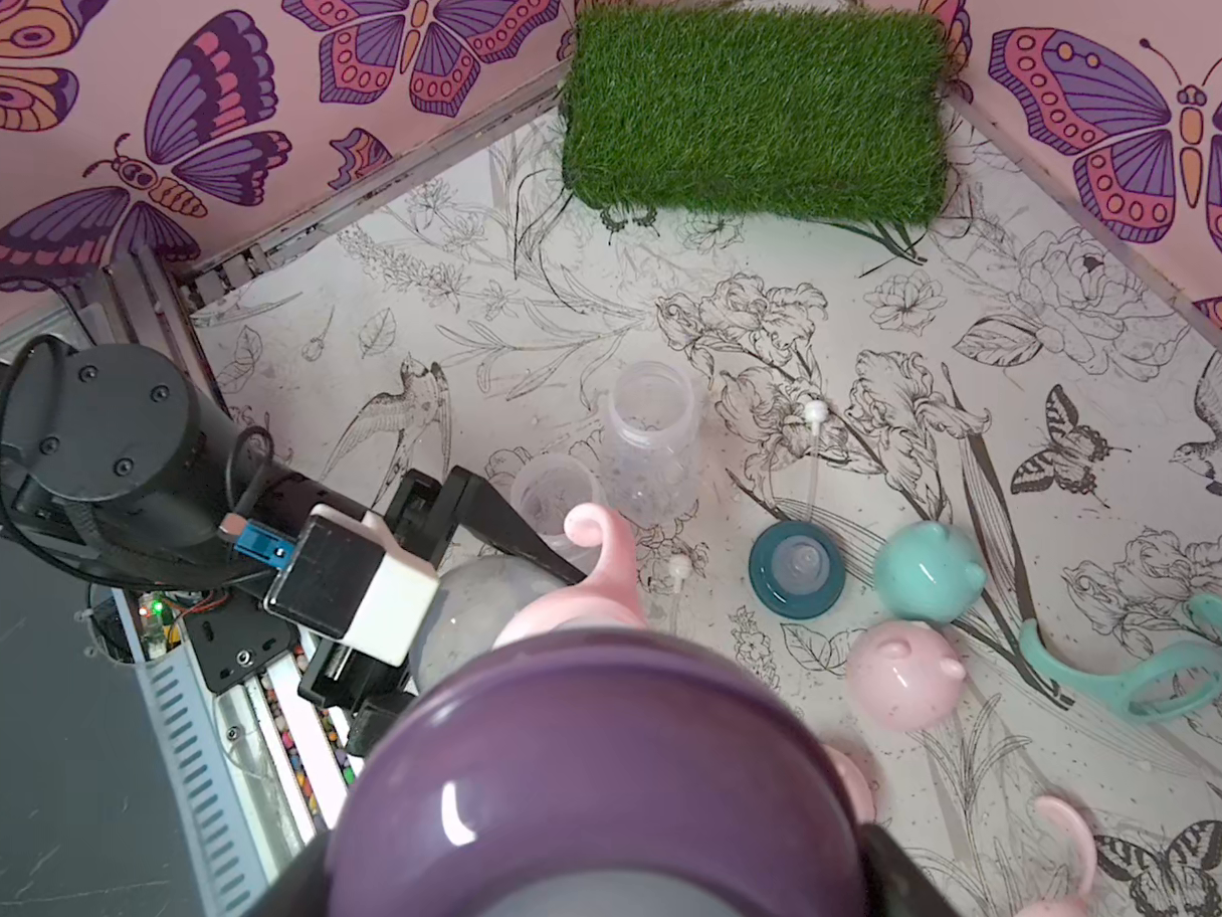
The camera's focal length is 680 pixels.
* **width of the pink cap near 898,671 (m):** 0.07
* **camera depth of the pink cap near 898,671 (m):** 0.43
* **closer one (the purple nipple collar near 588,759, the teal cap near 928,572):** purple nipple collar
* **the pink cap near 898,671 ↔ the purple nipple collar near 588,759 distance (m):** 0.42
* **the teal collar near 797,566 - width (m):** 0.06
